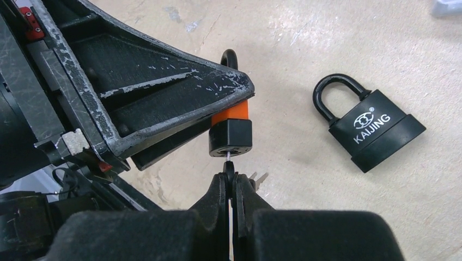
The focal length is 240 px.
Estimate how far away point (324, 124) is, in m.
0.233
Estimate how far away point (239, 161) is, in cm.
27.6
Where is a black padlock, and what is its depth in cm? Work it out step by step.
Position in the image: (376, 129)
Edges: (333, 74), (395, 152)
Apparent span = sqrt((395 - 333)^2 + (152 - 74)^2) = 100 px
True span: about 8.4 cm
Distance = focal length * true span / apparent span = 240 * 8.4 / 100 = 20.2 cm
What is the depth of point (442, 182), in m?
0.191
